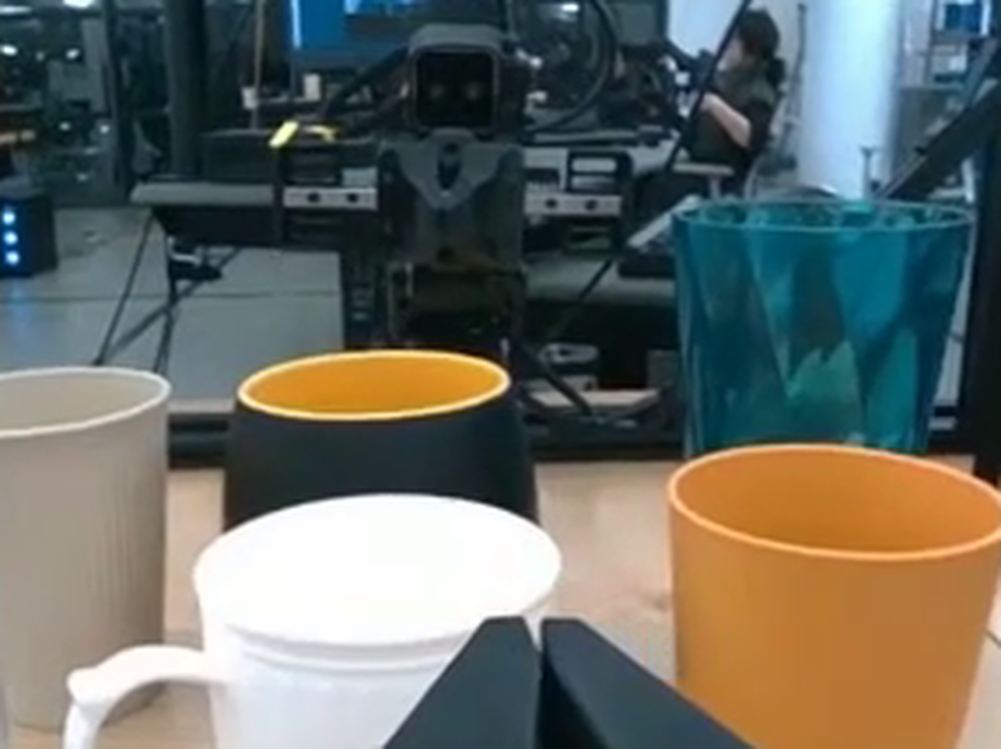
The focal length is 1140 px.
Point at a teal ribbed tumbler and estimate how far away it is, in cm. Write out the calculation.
Pixel: (817, 274)
Opposite edges: (680, 327), (950, 327)
Span in pixels = 950 - 680 = 270 px
Actual span: about 8.0 cm
Distance from the camera = focal length * actual span / span in pixels = 1140 * 8.0 / 270 = 33.8 cm
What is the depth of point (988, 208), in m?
0.728
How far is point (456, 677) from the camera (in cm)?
9.2
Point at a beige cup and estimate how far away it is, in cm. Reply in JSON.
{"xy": [47, 435], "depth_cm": 33.2}
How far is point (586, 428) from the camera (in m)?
0.787
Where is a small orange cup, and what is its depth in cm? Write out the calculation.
Pixel: (838, 586)
Opposite edges: (673, 593), (973, 663)
Span in pixels = sqrt((973 - 673)^2 + (663 - 593)^2) = 308 px
Actual span: about 6.7 cm
Distance from the camera = focal length * actual span / span in pixels = 1140 * 6.7 / 308 = 24.8 cm
